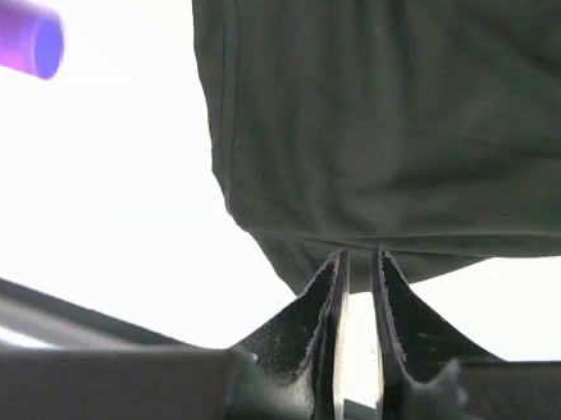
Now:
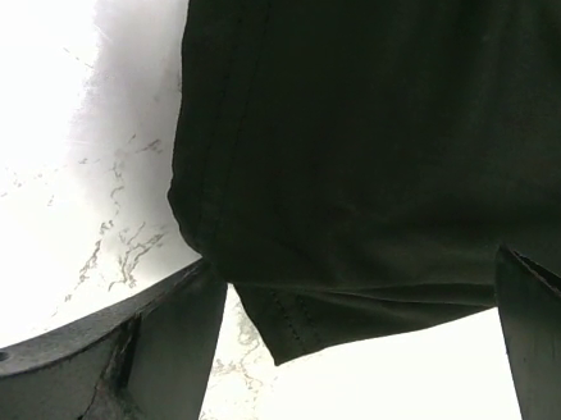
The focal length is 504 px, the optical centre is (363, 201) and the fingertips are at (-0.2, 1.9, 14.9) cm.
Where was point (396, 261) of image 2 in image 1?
[374, 216]
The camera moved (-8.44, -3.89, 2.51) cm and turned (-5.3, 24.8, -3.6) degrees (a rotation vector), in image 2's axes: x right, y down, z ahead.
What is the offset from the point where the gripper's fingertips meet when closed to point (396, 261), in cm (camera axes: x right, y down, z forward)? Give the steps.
Match in image 1: (374, 216)
Lens distortion: small
With the camera's turn undone = (374, 216) rotated by (5.3, -24.8, 3.6) degrees = (144, 161)
Shift in x = 144 − 396 = -252 px
Pixels from centre = 144 − 363 = -219 px
Depth = (focal length × move right − pixels from centre × move ahead) / shift = (504 × (-8.44) − (-219) × 2.51) / (-252) = (-4253.76 − (-549.69)) / (-252) = -3704.07 / (-252) = 14.7 cm
Right of the camera = (x − centre x) × depth / focal length = (396 − 363) × 14.7 / 504 = 1.0 cm
Down from the camera = (y − centre y) × depth / focal length = (261 − 201) × 14.7 / 504 = 1.8 cm
Offset = (right, down, depth) − fingertips = (1.0, 1.8, 14.7) − (-0.2, 1.9, 14.9) = (1.2, -0.1, -0.2) cm
Would the fingertips close on that exact spot? yes
